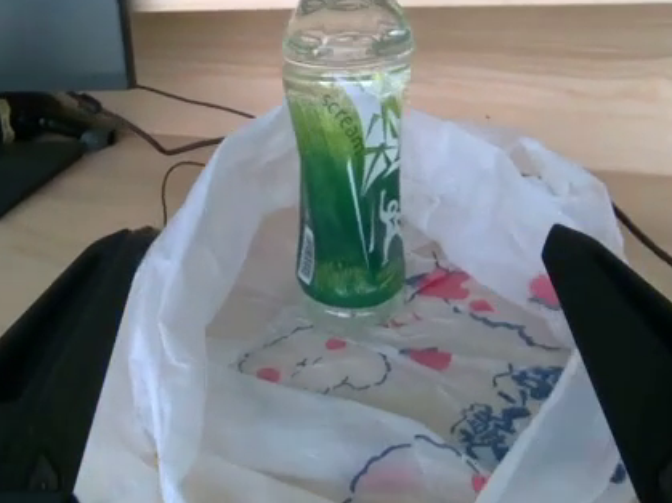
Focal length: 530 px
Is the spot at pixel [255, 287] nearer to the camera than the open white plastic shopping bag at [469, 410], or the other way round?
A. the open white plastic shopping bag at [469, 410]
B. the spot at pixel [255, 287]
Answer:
A.
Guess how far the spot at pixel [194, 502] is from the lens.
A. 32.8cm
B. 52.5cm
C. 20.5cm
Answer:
C.
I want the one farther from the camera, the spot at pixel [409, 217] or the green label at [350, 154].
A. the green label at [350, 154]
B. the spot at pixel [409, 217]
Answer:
B.
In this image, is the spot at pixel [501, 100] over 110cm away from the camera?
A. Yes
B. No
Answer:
B.
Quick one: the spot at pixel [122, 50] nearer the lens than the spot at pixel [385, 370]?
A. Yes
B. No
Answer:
B.
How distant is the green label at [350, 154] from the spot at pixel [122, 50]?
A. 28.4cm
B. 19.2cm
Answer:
A.
